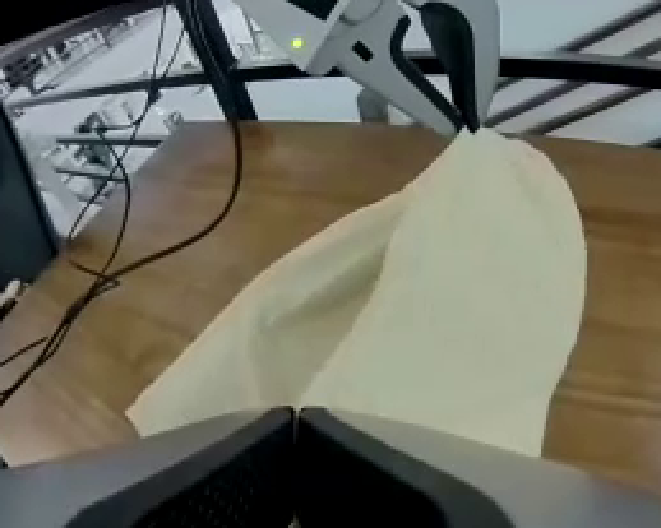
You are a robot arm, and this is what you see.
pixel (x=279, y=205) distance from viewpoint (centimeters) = 48.1
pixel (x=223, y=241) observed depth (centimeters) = 46.1
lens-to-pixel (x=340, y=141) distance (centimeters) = 54.3
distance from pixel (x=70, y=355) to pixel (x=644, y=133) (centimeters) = 242.2
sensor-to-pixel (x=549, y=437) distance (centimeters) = 25.8
